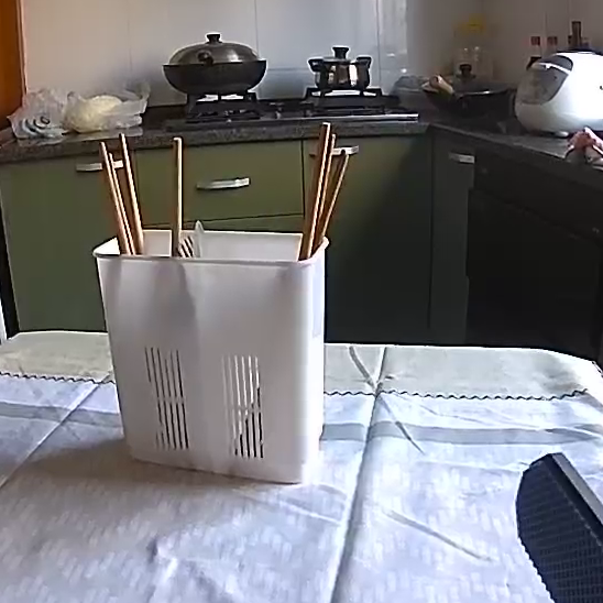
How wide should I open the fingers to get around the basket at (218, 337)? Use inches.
5.6 inches.
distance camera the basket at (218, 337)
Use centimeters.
42.0 centimeters.
